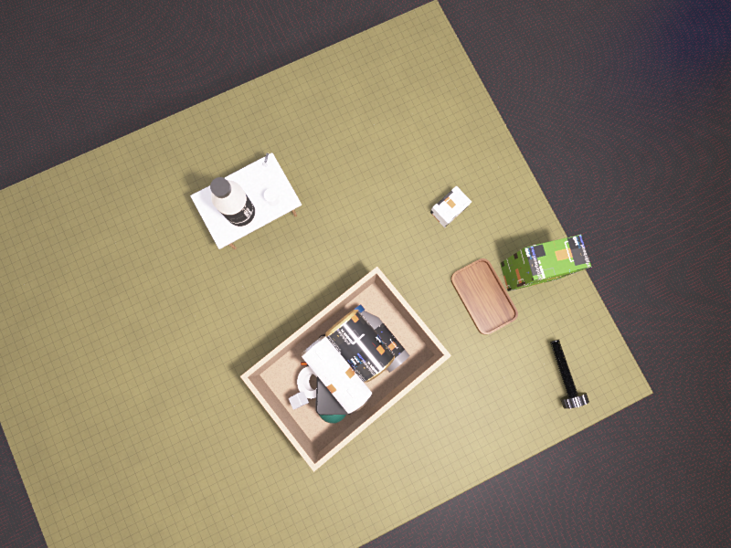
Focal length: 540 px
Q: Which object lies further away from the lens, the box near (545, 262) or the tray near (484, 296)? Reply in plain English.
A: The tray is deeper.
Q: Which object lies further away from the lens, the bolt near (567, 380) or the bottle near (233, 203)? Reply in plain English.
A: The bolt is deeper.
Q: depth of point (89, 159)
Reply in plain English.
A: About 108.6 centimeters.
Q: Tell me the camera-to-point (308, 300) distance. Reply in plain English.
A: Estimated at 105.2 centimeters.
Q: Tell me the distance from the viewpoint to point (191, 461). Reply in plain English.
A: 100.3 centimeters from the camera.
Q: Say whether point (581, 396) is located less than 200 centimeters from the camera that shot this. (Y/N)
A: Y
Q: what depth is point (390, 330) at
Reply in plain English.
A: The camera is 104.3 centimeters from point (390, 330).
